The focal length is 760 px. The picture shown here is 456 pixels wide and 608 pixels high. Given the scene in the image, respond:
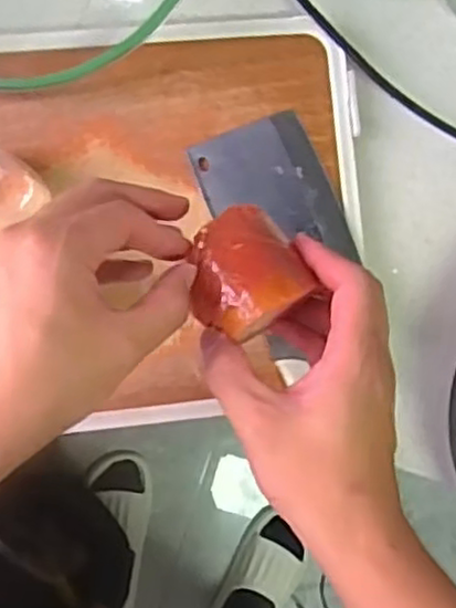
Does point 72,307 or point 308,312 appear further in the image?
point 308,312

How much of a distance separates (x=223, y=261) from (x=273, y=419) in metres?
0.08

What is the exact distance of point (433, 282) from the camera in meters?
0.64

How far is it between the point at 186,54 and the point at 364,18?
0.499 ft

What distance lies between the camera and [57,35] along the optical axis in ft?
1.95

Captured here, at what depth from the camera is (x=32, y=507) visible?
1156 mm

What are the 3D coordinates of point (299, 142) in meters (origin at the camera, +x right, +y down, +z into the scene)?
(0.057, -0.129, 0.612)

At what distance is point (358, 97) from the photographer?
620mm

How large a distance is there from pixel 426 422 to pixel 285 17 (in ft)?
1.14

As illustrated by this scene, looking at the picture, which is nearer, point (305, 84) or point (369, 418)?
point (369, 418)

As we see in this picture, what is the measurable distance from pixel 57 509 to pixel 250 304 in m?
0.90

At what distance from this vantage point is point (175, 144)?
1.973 ft

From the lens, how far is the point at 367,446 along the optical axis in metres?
0.36

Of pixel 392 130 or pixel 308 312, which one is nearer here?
pixel 308 312

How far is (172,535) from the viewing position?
1.39 metres

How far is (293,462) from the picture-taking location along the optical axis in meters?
0.35

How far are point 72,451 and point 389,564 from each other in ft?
3.47

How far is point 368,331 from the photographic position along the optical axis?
367 millimetres

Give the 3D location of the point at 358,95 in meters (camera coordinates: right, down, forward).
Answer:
(0.105, -0.167, 0.620)

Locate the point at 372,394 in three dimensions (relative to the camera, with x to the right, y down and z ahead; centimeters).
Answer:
(6.9, 4.3, 35.9)

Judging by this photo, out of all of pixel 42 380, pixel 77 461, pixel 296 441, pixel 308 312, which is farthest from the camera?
pixel 77 461

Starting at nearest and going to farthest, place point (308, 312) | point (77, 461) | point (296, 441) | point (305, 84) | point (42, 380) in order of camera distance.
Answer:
1. point (42, 380)
2. point (296, 441)
3. point (308, 312)
4. point (305, 84)
5. point (77, 461)

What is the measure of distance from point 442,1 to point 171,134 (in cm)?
25.7
